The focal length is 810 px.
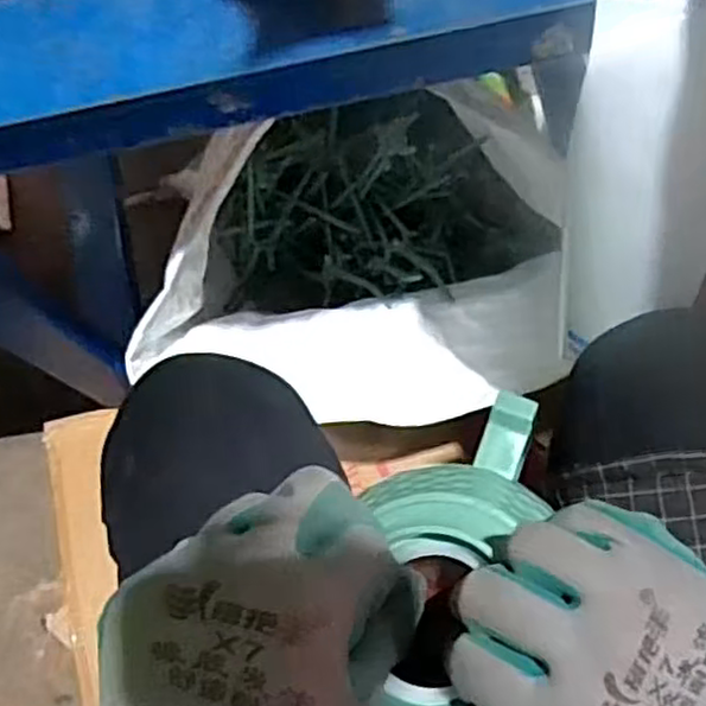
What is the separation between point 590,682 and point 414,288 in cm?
67.1

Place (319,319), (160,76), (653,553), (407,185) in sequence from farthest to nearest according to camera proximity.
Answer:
(407,185) → (319,319) → (160,76) → (653,553)

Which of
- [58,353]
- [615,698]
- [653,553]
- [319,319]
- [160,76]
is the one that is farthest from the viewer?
[319,319]

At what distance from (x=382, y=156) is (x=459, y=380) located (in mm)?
278

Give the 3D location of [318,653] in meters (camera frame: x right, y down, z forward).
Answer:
(-0.010, 0.090, 0.234)

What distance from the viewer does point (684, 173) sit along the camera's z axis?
0.477 m

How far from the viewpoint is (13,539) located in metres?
0.982

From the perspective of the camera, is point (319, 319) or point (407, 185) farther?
point (407, 185)

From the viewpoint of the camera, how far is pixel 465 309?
2.779 feet

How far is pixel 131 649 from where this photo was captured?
0.248 metres

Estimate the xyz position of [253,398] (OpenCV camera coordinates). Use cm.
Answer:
(-5.4, 2.8, 46.5)

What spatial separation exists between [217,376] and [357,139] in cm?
54.1

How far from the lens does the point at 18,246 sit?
1.253m

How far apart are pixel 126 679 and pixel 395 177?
2.598 ft

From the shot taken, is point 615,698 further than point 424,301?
No

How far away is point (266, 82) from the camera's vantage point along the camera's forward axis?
1.591 feet

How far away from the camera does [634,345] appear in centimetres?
65.8

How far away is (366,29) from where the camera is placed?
0.464 metres

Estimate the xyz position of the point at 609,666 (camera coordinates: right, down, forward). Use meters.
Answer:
(0.083, 0.101, 0.243)

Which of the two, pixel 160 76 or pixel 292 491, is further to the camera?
pixel 160 76

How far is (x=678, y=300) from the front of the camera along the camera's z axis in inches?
20.24

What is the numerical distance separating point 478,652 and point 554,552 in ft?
0.144

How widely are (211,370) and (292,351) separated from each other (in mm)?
352
